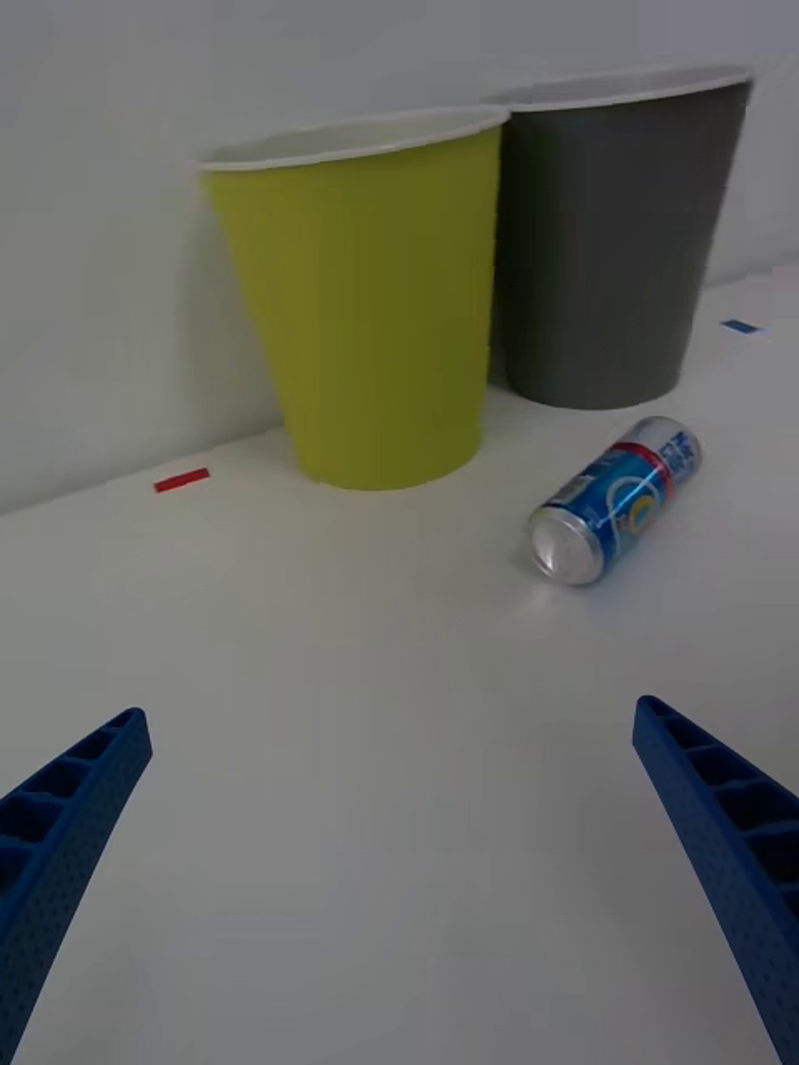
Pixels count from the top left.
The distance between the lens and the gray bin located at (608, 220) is 45.9 centimeters.
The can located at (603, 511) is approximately 5.1 centimeters in width.
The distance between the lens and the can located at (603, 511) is 37.1 centimeters.
